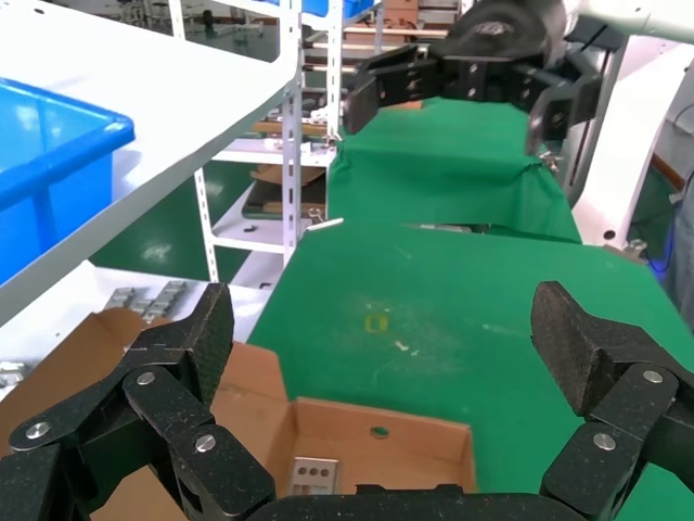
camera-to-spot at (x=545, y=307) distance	149 mm.
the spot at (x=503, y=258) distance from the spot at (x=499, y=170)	564 mm.
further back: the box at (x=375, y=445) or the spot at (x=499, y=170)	The spot at (x=499, y=170).
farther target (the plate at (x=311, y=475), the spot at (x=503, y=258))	The spot at (x=503, y=258).
